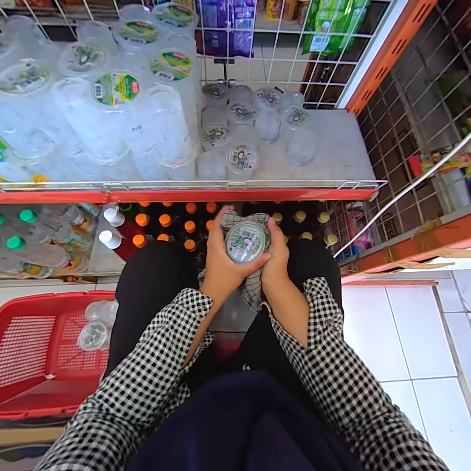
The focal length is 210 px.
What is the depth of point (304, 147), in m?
0.445
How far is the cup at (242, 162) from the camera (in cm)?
44.6
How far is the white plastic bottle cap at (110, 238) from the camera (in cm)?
52.8
